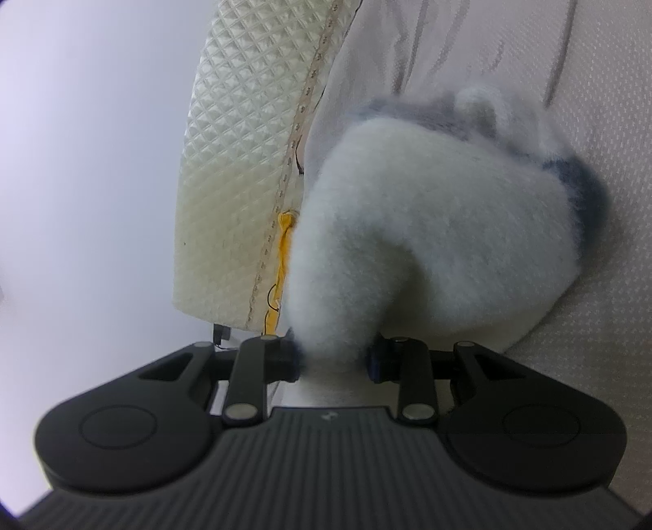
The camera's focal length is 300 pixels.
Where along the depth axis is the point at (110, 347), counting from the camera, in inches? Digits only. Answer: 50.7
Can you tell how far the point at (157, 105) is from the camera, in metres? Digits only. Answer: 0.817
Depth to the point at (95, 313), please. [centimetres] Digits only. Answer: 119.9
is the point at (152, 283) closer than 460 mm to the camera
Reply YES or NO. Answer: NO
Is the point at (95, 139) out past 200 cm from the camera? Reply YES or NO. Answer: NO
